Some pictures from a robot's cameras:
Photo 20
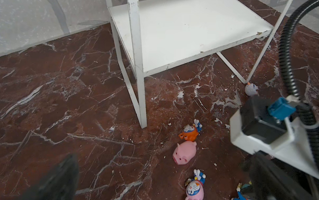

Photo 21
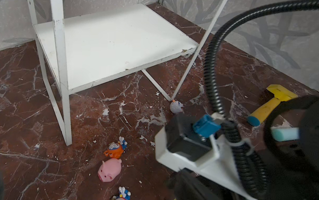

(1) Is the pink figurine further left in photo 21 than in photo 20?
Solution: yes
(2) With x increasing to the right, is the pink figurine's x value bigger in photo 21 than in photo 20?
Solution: no
